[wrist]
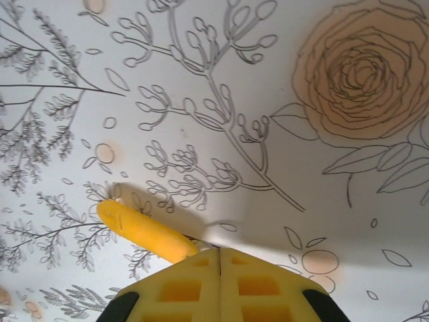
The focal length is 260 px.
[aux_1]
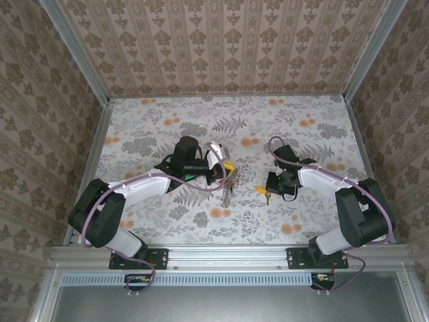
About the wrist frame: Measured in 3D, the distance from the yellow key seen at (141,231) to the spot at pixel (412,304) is 0.102 m.
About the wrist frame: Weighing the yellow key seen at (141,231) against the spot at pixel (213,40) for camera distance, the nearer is the spot at pixel (213,40).
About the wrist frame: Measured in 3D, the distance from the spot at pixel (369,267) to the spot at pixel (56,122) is 0.134 m.
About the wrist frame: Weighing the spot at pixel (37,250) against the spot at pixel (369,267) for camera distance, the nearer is the spot at pixel (369,267).
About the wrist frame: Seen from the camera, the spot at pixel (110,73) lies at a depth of 0.095 m.
